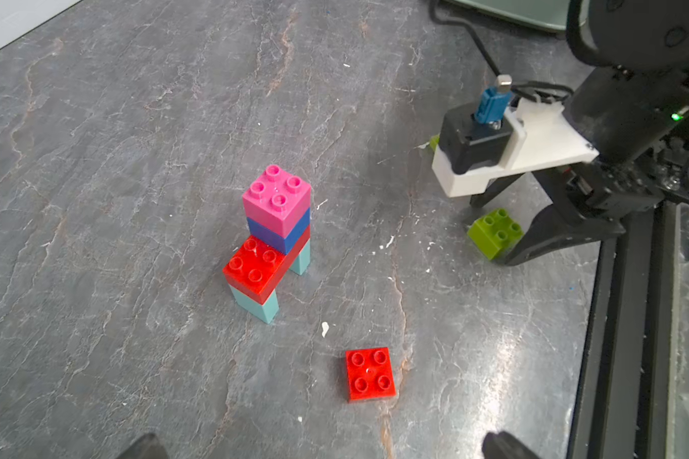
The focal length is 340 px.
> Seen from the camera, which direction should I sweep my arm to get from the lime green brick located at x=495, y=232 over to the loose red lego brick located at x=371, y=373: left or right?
left
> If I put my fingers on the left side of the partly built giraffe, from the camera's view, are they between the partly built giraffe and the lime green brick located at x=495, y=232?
no
